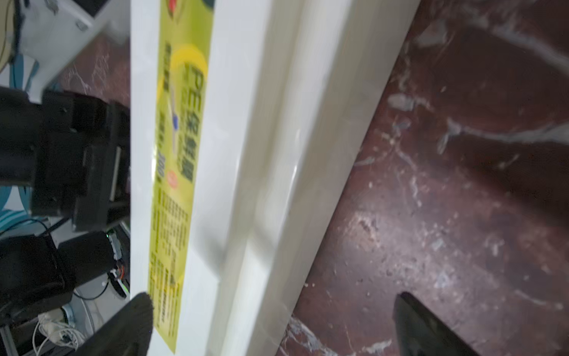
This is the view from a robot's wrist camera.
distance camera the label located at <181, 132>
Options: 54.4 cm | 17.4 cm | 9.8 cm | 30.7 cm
9.8 cm
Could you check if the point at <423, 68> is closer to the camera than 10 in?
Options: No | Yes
Yes
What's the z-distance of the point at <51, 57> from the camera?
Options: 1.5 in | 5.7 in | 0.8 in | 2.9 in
5.7 in
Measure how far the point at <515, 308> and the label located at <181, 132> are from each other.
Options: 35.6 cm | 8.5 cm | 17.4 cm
17.4 cm
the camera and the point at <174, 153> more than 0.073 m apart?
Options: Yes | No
Yes
